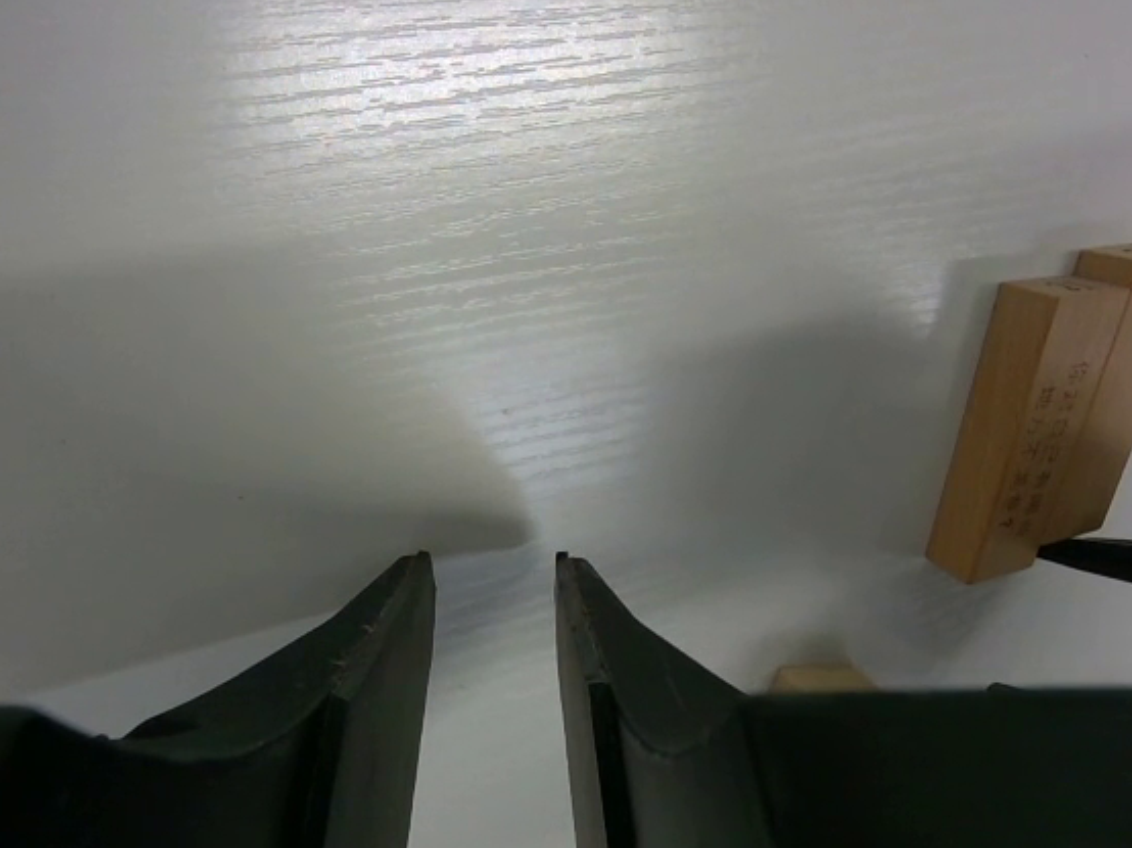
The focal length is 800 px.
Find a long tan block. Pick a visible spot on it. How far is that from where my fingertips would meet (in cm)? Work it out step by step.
Where the fingertips would meet: pixel (488, 572), depth ≈ 14.9 cm
Long tan block: pixel (1051, 334), depth ≈ 17.4 cm
Forward = object depth - fingertip depth = 17.4 - 14.9 = 2.5 cm
Right of the fingertips ≈ 12.2 cm
Down from the fingertips ≈ -4.9 cm
Distance = √(forward² + right² + down²) = √(2.5² + 12.2² + (-4.9)²) = 13.4 cm
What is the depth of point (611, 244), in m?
0.138
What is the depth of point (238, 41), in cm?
10.4
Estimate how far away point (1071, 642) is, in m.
0.266
